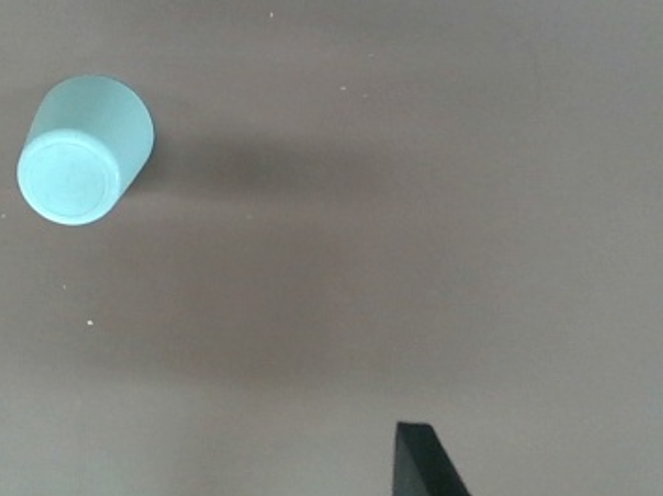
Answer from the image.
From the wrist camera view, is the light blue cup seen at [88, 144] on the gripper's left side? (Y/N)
Y
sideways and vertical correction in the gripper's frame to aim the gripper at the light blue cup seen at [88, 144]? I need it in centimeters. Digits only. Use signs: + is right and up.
[-6.5, 5.1]
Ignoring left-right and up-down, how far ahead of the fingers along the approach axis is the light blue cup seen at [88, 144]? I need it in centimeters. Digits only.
22.8
